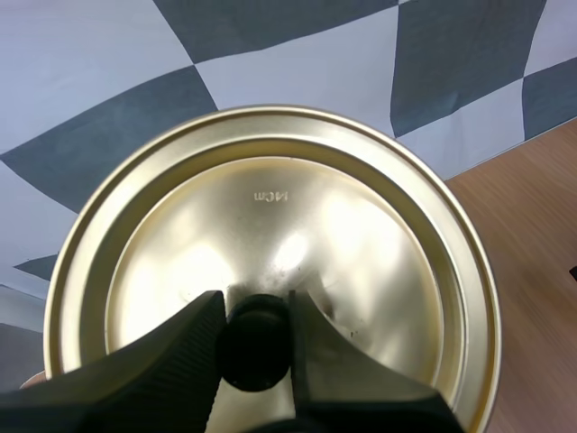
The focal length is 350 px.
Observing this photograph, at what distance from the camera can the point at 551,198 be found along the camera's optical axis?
38.1 centimetres

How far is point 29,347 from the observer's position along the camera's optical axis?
1.489 feet

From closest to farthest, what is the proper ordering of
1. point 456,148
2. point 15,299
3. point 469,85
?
1. point 469,85
2. point 456,148
3. point 15,299

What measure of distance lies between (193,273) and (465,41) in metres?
0.308

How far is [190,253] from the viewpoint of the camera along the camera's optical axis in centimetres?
14.6

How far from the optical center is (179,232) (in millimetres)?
146

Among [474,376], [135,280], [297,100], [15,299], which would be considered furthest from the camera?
[15,299]

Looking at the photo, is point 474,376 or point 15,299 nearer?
point 474,376

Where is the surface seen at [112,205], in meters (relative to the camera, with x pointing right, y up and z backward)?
(-0.073, 0.004, -0.140)

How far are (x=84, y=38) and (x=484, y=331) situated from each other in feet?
0.914

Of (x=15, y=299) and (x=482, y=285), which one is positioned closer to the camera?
(x=482, y=285)

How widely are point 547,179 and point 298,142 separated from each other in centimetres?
38.0

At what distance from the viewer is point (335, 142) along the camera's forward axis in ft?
0.455

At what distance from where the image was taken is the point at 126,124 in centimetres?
27.6

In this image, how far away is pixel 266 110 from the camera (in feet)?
0.457

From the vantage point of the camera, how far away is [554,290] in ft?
1.102

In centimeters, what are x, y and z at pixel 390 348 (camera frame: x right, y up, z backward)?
(3.8, -5.2, -13.7)

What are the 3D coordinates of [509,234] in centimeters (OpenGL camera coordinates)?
(23.0, -2.1, -37.2)

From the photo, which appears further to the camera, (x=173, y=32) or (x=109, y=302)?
(x=173, y=32)

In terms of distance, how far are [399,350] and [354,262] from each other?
0.039 metres

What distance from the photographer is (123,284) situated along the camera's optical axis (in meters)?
0.145

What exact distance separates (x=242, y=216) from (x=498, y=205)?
0.352 metres

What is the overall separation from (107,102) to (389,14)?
22.1 centimetres
